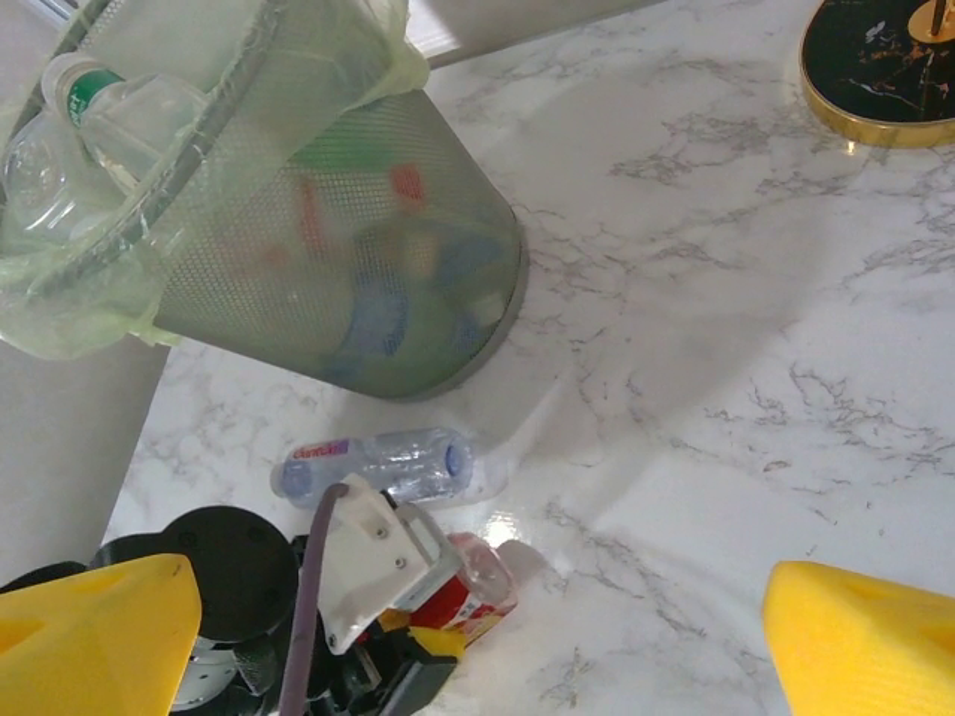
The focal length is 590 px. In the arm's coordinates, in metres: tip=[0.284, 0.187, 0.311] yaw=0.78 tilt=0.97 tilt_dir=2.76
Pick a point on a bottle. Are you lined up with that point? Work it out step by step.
Bottle: at (423, 466)
Where the gripper would land if lowered vertically: (750, 620)
Error right in the picture ≈ -0.198 m
Error up in the picture ≈ 0.103 m
Picture right, in the arm's axes = (cos(yaw), sin(yaw)) = (cos(0.78), sin(0.78)) = (0.711, 0.703)
Picture up, in the arm's axes = (-sin(yaw), cos(yaw)) = (-0.703, 0.711)
Move = error right × picture right + error up × picture up = -0.198 × (0.711, 0.703) + 0.103 × (-0.703, 0.711) = (-0.213, -0.066) m
Goal = tip + move = (0.284, 0.187) + (-0.213, -0.066) = (0.071, 0.121) m
Distance to move = √((-0.213)² + (-0.066)²) = 0.223 m
Lined up (within 0.02 m)? 0.223 ≥ 0.02, so no
